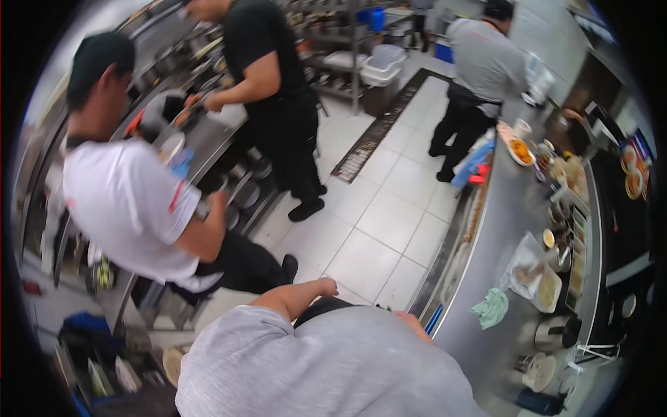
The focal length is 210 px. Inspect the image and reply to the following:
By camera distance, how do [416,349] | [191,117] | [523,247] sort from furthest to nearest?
[191,117], [523,247], [416,349]

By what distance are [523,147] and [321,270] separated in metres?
1.423

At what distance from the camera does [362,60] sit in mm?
1475

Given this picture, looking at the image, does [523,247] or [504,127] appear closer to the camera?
[523,247]

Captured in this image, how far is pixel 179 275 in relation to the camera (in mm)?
455

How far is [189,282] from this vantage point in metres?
0.485

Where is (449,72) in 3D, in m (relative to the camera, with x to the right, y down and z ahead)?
(0.708, -0.885, 0.976)

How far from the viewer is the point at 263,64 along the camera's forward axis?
20.39 inches

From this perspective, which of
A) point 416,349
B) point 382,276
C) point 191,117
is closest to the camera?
point 416,349

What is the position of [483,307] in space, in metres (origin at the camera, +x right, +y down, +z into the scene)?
(0.444, 0.282, 0.486)

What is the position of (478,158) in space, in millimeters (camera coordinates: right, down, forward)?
(813, -317, 993)

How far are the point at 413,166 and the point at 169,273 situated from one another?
179.1 centimetres

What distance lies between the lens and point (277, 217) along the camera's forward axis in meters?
1.633

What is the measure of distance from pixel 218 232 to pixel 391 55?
1957 mm

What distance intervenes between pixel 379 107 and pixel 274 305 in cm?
198.0

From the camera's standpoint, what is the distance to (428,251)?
1.412 meters

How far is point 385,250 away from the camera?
1498 mm

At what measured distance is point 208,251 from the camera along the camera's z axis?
1.524 feet

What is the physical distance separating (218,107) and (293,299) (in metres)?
0.796

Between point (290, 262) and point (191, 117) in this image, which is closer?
point (191, 117)

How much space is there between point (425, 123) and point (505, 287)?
1.751 meters

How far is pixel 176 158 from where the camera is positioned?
82.4 centimetres
